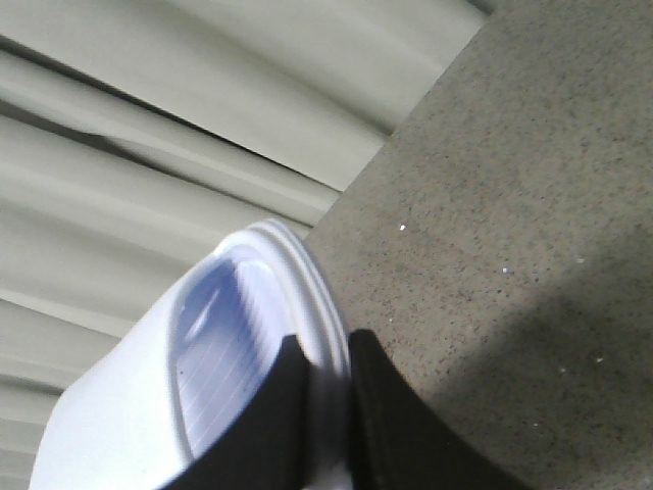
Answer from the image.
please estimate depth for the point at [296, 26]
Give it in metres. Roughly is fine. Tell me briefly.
The range from the camera to the point at [296, 26] is 0.52 m.
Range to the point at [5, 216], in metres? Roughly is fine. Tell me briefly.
Looking through the camera, the point at [5, 216] is about 0.65 m away.
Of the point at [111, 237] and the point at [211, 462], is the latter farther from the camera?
nope
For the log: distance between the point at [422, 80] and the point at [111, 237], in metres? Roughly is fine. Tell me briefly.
Between the point at [422, 80] and the point at [111, 237], the distance is 0.47 m.
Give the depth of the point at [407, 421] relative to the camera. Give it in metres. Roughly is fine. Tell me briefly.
Looking through the camera, the point at [407, 421] is about 0.08 m away.
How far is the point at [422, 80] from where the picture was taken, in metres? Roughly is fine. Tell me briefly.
The point at [422, 80] appears at a camera distance of 0.56 m.
